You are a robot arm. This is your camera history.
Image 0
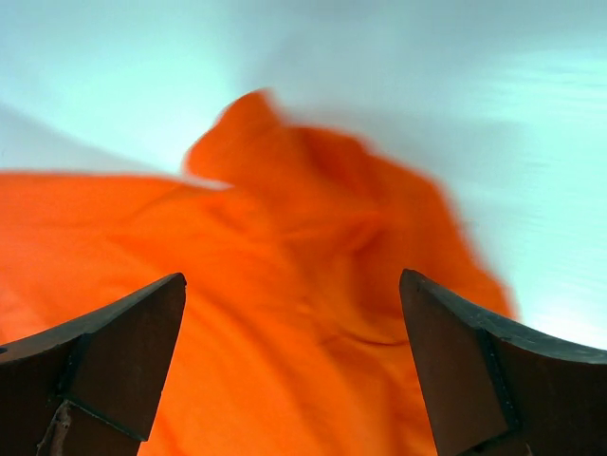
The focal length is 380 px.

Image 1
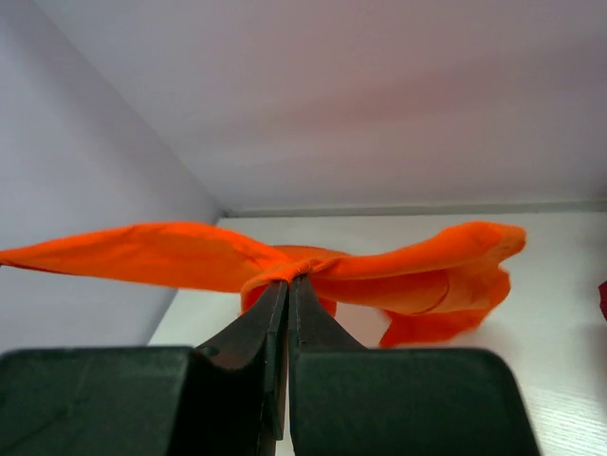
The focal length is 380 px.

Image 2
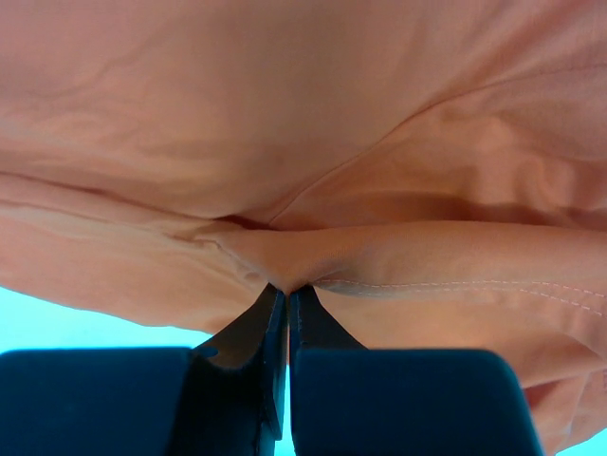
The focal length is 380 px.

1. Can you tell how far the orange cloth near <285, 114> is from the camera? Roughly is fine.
0.15 m
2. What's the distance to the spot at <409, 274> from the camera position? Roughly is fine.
0.16 m
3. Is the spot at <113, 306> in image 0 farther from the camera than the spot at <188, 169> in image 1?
No
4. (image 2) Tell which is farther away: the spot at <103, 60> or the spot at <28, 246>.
The spot at <28, 246>
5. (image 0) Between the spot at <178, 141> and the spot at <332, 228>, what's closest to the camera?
The spot at <332, 228>
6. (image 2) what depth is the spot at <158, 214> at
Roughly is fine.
0.19 m
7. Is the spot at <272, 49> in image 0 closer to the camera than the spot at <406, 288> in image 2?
No
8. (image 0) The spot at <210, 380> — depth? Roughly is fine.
0.32 m
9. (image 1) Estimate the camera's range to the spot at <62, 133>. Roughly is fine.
0.77 m
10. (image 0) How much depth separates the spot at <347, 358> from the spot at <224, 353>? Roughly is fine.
0.05 m
